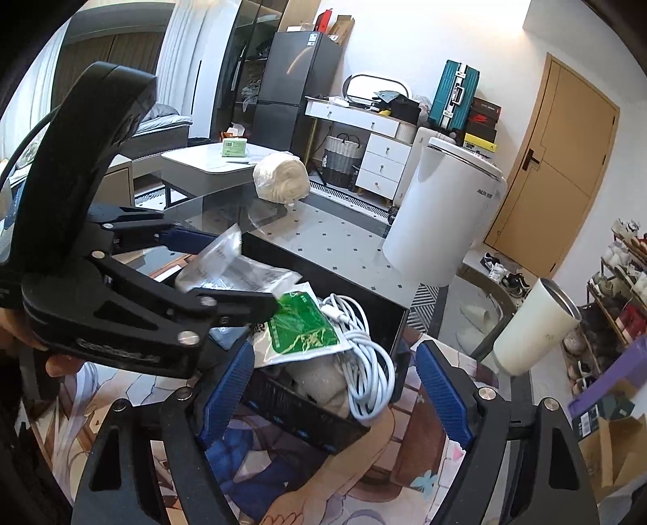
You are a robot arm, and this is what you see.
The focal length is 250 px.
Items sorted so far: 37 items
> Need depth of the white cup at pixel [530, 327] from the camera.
Around 9 in.
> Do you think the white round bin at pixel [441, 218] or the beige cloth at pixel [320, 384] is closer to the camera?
The beige cloth.
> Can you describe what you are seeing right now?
A gripper with blue pads is over a table with a patterned cover and a black container of small items, in a room with a fridge, a white desk, white bins, a door and a shoe rack.
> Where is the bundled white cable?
It is in the black container on the table, next to the green and white packet.
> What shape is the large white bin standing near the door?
It is roughly cylindrical.
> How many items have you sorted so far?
37 items
